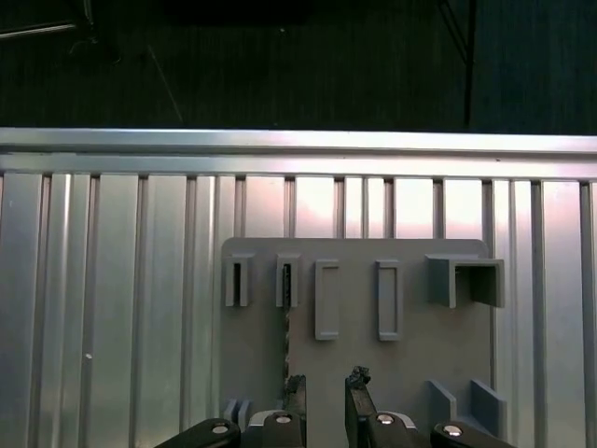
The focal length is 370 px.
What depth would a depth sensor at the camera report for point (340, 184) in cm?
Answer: 30.0
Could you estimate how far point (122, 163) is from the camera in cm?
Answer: 29.4
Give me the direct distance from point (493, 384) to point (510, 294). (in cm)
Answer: 7.2
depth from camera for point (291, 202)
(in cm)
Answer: 29.7
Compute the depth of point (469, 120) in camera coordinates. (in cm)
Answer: 107.7
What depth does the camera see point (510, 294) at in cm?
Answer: 29.3
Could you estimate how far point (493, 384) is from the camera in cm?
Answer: 28.8
